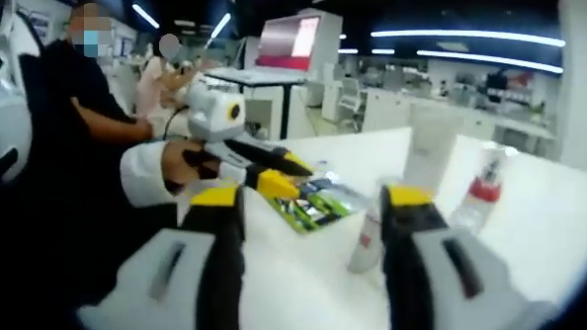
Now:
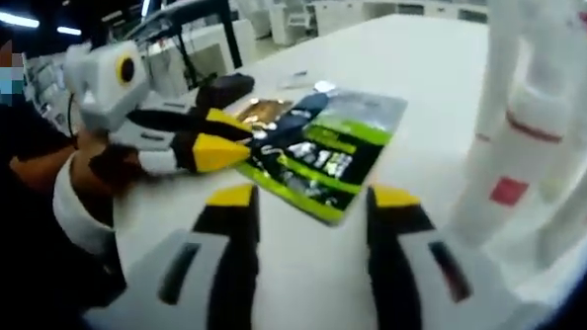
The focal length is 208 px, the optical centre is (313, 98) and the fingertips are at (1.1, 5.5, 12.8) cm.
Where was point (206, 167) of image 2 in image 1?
[261, 190]
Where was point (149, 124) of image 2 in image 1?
[236, 150]
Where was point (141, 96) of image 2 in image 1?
[239, 132]
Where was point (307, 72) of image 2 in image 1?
[327, 162]
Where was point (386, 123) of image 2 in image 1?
[352, 208]
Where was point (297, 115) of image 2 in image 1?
[309, 186]
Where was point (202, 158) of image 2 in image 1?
[262, 183]
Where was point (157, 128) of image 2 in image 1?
[241, 154]
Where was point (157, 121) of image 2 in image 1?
[244, 150]
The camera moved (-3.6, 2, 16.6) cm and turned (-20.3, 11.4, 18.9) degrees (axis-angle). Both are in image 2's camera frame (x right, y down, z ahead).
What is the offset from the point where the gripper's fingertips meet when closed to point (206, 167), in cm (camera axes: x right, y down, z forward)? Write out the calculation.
Same point in image 1: (261, 190)
Lens distortion: too large to triangulate
Depth by eye ≈ 15.9 cm
Right of the camera ≈ -9.6 cm
Down from the camera ≈ 6.1 cm
From the fingertips = (right, down, depth) - fingertips = (-9.6, 6.1, 15.9) - (1.1, 5.5, 12.8) = (-10.7, 0.6, 3.1) cm
Between the fingers? no
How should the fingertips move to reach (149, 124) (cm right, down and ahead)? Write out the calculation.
Same point in image 1: (236, 150)
Lens distortion: too large to triangulate
Depth by eye ≈ 16.3 cm
Right of the camera ≈ -16.9 cm
Down from the camera ≈ 2.7 cm
From the fingertips = (right, down, depth) - fingertips = (-16.9, 2.7, 16.3) - (1.1, 5.5, 12.8) = (-18.0, -2.8, 3.5) cm
Between the fingers? no
